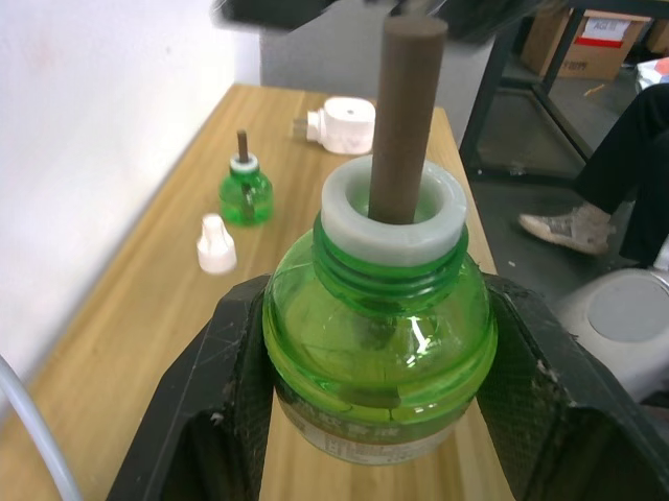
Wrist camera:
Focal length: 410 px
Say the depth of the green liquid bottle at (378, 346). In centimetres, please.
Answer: 6.5
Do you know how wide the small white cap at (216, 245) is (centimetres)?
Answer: 2.5
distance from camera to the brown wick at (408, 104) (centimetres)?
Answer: 5.5
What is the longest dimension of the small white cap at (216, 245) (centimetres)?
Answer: 4.5
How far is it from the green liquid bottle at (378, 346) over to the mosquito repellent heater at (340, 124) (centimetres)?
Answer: 37.6
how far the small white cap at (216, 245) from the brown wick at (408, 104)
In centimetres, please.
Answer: 24.6
